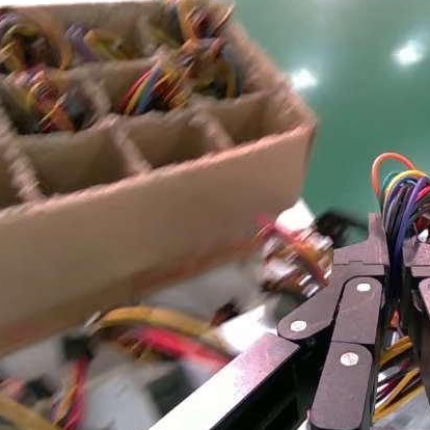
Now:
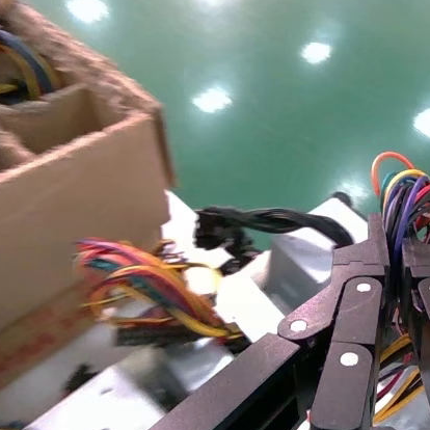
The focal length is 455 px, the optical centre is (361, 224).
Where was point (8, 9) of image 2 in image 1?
[224, 24]
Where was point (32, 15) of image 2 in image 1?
[239, 32]
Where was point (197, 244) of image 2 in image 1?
[316, 231]
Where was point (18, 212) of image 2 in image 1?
[215, 183]
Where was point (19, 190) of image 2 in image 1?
[222, 169]
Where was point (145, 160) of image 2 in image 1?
[297, 161]
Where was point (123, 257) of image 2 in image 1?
[290, 236]
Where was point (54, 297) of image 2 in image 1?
[209, 244]
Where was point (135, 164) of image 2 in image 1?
[290, 163]
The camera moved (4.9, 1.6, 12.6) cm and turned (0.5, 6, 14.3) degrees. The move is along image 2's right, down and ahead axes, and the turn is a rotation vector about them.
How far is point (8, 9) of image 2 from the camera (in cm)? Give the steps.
In image 1: (224, 24)
Lens distortion: too large to triangulate
Depth ≈ 44.6 cm
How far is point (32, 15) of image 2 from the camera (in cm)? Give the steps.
In image 1: (239, 32)
Lens distortion: too large to triangulate
Depth ≈ 44.3 cm
